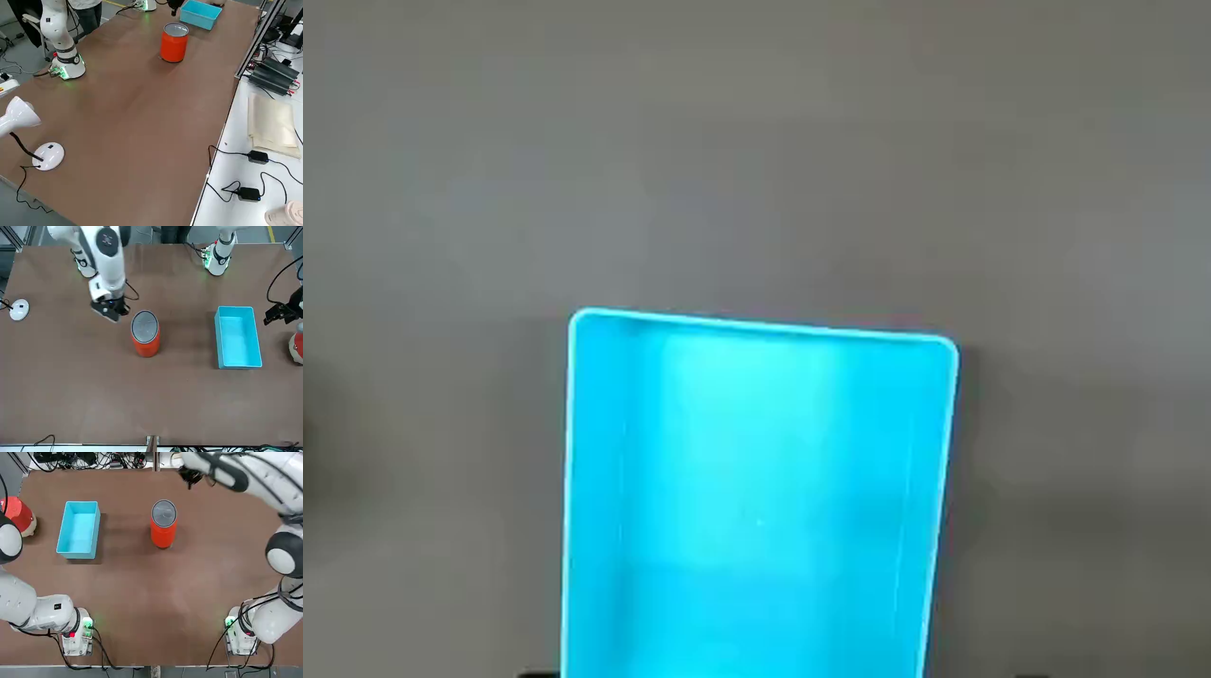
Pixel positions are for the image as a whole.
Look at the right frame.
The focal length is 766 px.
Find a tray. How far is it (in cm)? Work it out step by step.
Pixel: (592, 551)
Edges: (563, 542), (933, 571)
Size in the image = sqrt((933 - 563)^2 + (571 - 542)^2) = 371 px
Actual size ≈ 24.4 cm
Distance = focal length * actual size / size in the image = 766 * 24.4 / 371 = 50.4 cm
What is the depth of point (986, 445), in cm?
59.0
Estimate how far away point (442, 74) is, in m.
0.541
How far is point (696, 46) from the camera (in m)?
0.540
